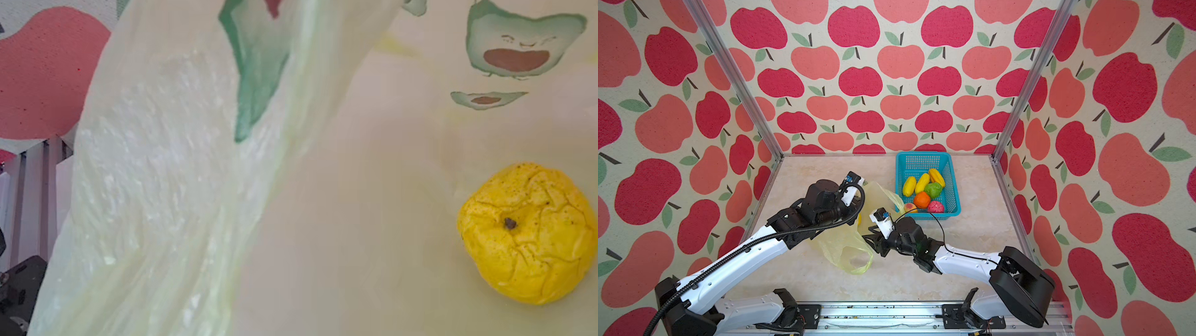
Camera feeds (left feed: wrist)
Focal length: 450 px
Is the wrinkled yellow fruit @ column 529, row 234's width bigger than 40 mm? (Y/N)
Y
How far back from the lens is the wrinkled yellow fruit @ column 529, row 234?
232 mm from the camera.
